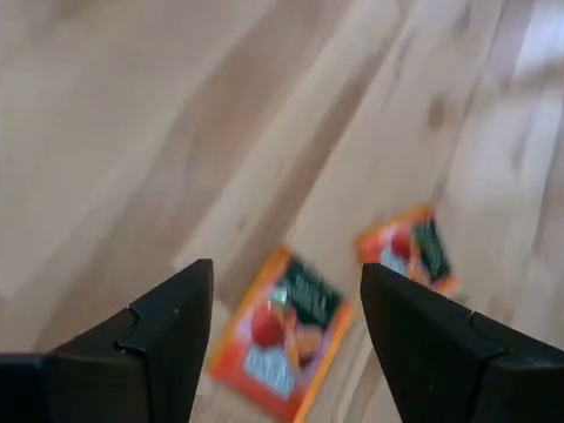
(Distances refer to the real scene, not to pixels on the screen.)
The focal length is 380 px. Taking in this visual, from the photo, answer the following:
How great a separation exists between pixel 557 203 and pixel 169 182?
0.404 metres

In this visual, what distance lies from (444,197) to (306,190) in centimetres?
13.3

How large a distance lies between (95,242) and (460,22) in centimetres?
36.7

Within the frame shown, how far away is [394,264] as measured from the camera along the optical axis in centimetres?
25.1

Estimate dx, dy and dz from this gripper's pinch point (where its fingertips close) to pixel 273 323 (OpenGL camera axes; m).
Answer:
(-0.009, -0.038, -0.088)

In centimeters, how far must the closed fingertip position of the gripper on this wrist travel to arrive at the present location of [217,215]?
9.4

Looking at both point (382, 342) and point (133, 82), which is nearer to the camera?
point (382, 342)

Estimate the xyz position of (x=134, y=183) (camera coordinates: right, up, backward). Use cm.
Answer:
(-6.9, 1.3, -17.4)

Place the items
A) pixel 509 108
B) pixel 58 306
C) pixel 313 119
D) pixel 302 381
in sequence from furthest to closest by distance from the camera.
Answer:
1. pixel 509 108
2. pixel 313 119
3. pixel 302 381
4. pixel 58 306

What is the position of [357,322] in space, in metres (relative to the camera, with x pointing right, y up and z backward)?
(0.046, -0.067, -0.233)

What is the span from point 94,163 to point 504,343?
0.164 metres

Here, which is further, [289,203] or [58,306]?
[289,203]

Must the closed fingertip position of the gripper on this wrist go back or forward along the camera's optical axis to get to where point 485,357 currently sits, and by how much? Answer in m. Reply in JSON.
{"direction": "back", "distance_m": 0.050}

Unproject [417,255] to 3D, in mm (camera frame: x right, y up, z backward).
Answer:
(93, -30, -266)

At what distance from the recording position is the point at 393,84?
0.290 metres

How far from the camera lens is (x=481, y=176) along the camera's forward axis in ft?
1.095

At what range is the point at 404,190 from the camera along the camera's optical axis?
0.909 ft

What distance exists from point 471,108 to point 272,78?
0.210 metres

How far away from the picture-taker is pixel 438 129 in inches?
12.29

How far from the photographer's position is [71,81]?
0.166m

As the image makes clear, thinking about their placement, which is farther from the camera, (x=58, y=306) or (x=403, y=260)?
(x=403, y=260)

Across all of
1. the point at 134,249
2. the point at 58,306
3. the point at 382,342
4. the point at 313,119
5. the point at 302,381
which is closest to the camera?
the point at 382,342

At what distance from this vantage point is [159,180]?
181 mm

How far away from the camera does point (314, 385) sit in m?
0.207

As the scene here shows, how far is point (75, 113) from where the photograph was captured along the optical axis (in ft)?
0.541

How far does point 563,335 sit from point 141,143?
406mm

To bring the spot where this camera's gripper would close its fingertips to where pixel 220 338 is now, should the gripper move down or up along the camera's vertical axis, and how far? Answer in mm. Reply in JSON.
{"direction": "down", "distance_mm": 41}
